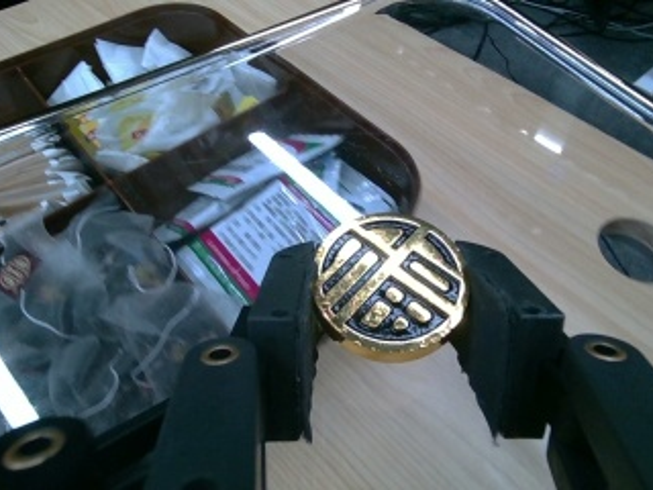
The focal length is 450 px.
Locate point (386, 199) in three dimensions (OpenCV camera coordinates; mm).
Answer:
(33, -25, 237)

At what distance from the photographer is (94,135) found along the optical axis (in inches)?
10.53

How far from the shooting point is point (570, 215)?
288mm

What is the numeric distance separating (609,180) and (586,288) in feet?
0.32

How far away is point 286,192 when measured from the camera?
23.1 cm

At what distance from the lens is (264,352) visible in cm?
7.1

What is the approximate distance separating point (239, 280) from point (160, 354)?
0.05 metres

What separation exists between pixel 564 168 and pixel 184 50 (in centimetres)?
29.3

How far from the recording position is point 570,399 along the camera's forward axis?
63 mm

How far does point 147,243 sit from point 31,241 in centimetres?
5.4

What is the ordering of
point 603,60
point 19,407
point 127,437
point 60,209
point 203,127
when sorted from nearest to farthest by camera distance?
1. point 127,437
2. point 19,407
3. point 60,209
4. point 203,127
5. point 603,60

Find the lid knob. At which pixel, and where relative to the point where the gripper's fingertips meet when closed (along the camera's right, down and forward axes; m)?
[388, 284], offset (-0.001, 0.002, -0.018)

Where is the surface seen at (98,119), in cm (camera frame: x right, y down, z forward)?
(-13.5, -7.5, 26.9)

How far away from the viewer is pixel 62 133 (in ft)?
0.93

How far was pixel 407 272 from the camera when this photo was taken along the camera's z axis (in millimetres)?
95

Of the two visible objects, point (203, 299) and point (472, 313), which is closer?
point (472, 313)

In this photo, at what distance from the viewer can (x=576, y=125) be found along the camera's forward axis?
33.7 centimetres

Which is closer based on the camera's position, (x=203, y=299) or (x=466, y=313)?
(x=466, y=313)
